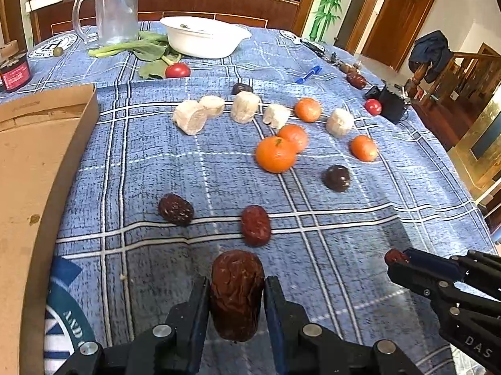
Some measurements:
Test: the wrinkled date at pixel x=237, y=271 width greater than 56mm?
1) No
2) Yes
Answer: 1
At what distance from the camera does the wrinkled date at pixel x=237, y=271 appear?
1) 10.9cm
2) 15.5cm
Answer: 1
